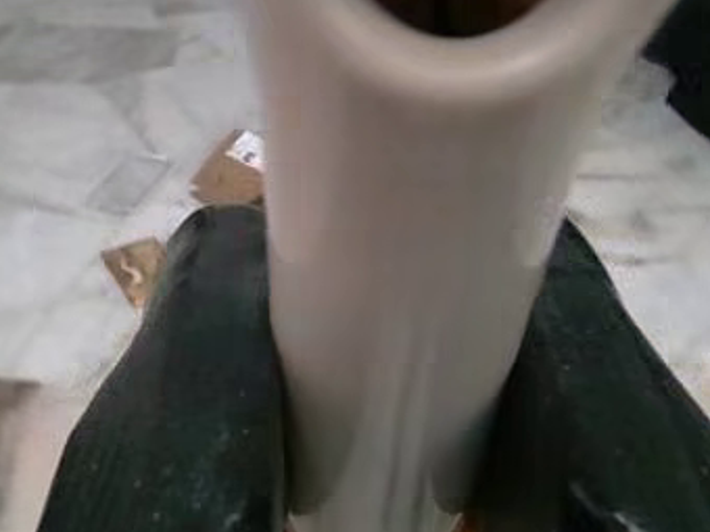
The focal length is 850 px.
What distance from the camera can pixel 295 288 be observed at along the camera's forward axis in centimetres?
6.3

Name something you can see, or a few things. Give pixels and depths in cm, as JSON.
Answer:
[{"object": "cream brush handle", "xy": [418, 176], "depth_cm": 5.4}]

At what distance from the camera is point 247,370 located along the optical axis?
6.8 cm

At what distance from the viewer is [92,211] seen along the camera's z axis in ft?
4.409

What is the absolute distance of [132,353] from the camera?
93 mm

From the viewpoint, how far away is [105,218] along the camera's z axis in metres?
1.330

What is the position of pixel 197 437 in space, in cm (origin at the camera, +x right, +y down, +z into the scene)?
(-1.2, 1.2, 6.3)

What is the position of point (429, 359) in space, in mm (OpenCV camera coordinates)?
(5, 7, 64)

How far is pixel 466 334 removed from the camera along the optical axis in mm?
63

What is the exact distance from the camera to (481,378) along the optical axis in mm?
68

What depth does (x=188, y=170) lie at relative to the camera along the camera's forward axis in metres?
1.444
